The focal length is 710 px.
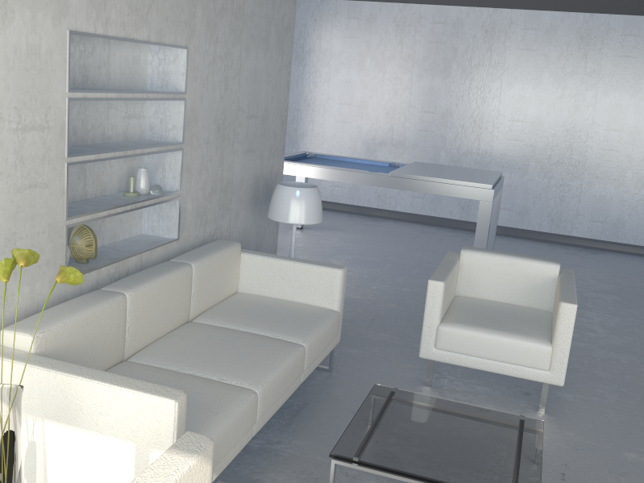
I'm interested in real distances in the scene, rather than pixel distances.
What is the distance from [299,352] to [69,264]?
1.09 metres

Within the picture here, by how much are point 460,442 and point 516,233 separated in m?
5.61

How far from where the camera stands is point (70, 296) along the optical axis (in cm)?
293

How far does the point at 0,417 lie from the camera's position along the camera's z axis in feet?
6.50

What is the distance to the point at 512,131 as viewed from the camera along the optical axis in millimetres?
8008

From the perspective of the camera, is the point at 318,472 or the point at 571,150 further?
the point at 571,150

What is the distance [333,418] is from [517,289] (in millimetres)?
1461

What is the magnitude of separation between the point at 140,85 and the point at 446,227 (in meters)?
5.44

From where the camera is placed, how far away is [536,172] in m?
8.01

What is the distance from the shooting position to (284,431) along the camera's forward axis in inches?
128

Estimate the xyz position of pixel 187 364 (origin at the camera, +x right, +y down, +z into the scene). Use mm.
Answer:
(-558, 508, 2962)

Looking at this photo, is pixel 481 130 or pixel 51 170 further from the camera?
pixel 481 130

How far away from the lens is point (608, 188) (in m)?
7.81

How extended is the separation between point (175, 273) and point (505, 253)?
202cm

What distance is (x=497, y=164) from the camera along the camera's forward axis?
26.7 feet

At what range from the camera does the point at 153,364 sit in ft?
9.69

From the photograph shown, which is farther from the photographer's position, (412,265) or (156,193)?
(412,265)

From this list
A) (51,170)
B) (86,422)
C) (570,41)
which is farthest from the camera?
(570,41)

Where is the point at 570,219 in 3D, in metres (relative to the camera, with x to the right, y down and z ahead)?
(2.76, -0.24, 7.99)

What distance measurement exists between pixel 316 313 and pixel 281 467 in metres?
0.97

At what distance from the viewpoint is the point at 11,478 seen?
78.7 inches

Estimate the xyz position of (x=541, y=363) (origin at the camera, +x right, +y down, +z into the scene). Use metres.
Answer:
(1.11, 0.62, 3.66)

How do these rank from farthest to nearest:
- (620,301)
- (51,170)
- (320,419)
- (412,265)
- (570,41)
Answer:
(570,41), (412,265), (620,301), (320,419), (51,170)
